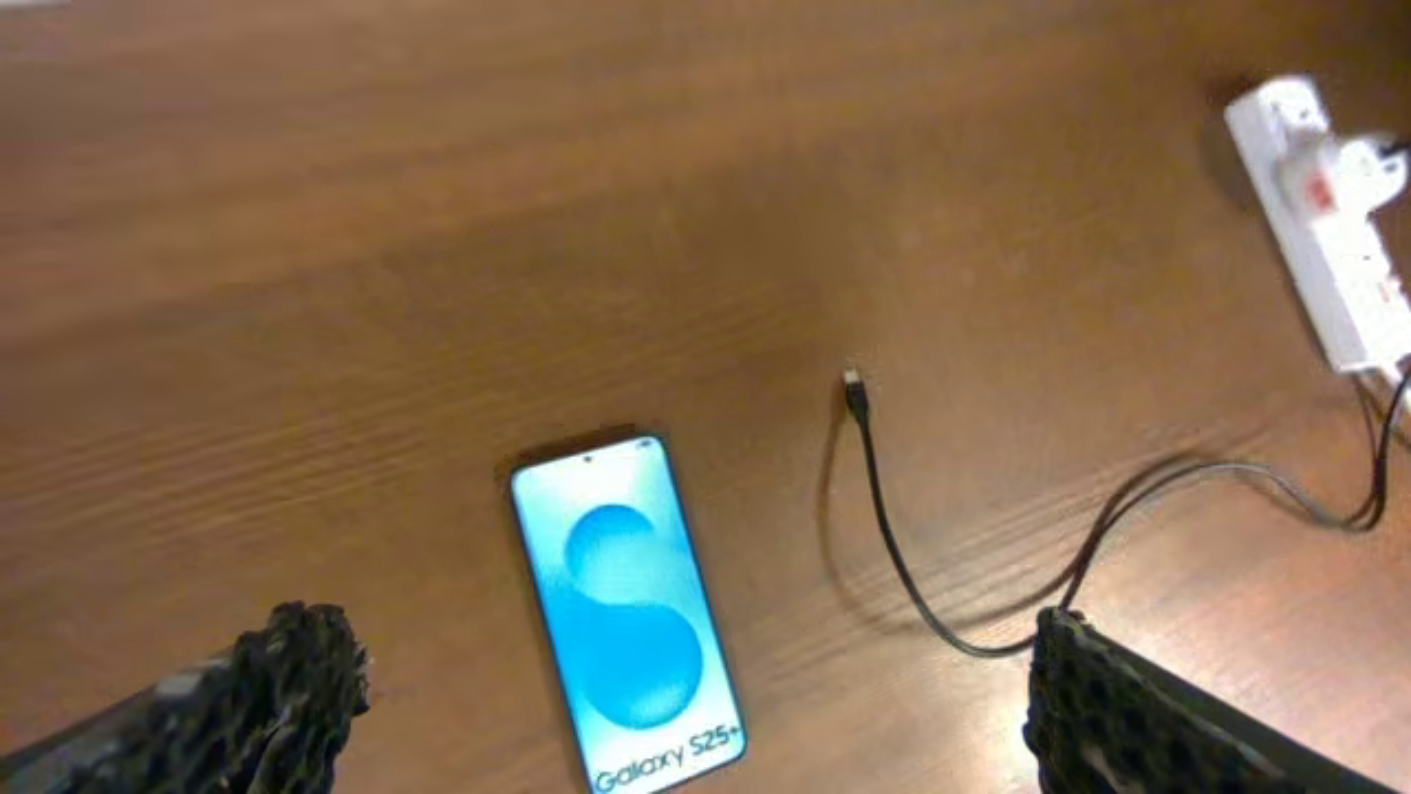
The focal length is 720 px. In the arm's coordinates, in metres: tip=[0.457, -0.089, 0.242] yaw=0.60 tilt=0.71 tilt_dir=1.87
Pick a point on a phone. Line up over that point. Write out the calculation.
Phone: pixel (644, 676)
Spot straight below the gripper: (569, 585)
Offset right in the image ≈ 0.036 m
Offset up in the image ≈ -0.040 m
Image right, in the arm's axes = (cos(yaw), sin(yaw)) = (cos(0.60), sin(0.60)) = (0.825, 0.565)
Image up, in the arm's axes = (-sin(yaw), cos(yaw)) = (-0.565, 0.825)
Move = offset right × image right + offset up × image up = 0.036 × (0.825, 0.565) + (-0.040) × (-0.565, 0.825) = (0.052, -0.013) m
Target = tip + move = (0.457, -0.089) + (0.052, -0.013) = (0.509, -0.102) m
Distance to move = √(0.052² + (-0.013)²) = 0.054 m
Lined up already (within 0.02 m)? 0.054 ≥ 0.02, so no
